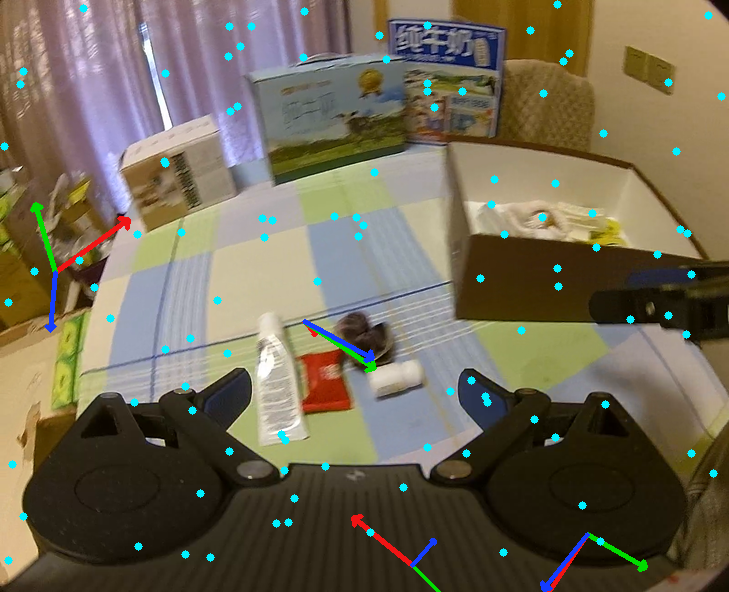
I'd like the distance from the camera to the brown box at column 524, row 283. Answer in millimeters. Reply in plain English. Approximately 313mm.
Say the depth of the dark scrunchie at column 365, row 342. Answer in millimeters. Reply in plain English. Its depth is about 313mm.
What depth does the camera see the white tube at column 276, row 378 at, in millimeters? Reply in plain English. Roughly 321mm.
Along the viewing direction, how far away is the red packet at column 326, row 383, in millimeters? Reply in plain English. 306mm from the camera.
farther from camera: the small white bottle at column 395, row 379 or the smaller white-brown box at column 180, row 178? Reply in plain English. The smaller white-brown box is the farther one.
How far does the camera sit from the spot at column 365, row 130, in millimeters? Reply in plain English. The depth is 589mm.
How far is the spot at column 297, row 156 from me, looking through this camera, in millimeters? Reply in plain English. That's 568mm.
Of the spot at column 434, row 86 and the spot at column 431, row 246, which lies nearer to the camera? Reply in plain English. The spot at column 431, row 246 is closer to the camera.
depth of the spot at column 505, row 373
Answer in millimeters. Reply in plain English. I'd say 318mm.
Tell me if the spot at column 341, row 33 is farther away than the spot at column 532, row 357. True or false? True
